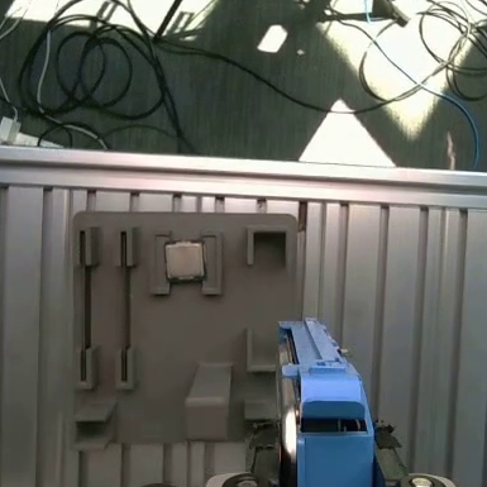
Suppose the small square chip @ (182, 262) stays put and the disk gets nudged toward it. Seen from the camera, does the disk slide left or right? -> Left.
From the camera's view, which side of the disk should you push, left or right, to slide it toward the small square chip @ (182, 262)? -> Right.
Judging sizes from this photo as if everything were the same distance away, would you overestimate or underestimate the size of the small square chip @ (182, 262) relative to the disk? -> Underestimate.
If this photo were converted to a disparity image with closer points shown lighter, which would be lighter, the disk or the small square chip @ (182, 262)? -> The disk.
